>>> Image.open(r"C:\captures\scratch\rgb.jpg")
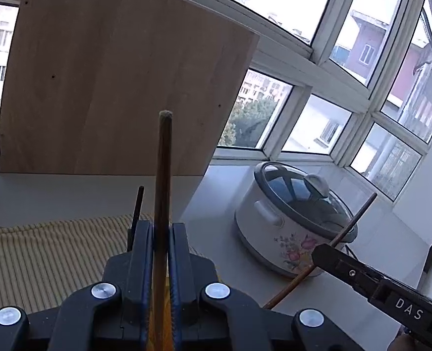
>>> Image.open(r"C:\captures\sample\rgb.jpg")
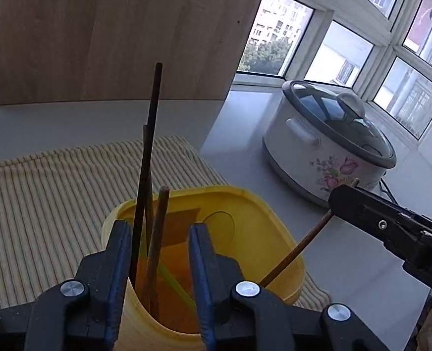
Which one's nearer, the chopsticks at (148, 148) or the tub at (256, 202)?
chopsticks
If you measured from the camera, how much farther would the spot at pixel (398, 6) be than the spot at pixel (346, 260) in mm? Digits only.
704
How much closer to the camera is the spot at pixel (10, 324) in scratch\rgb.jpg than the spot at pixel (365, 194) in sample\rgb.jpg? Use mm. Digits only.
104
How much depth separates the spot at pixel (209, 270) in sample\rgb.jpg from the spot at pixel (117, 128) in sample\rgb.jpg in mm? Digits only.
416
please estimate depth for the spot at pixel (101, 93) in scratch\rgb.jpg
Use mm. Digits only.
539
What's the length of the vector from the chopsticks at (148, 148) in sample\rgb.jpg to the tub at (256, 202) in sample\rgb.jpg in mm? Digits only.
115
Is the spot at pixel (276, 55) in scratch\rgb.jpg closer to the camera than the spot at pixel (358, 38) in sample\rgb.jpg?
Yes
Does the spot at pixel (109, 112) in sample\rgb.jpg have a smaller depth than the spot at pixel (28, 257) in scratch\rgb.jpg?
No
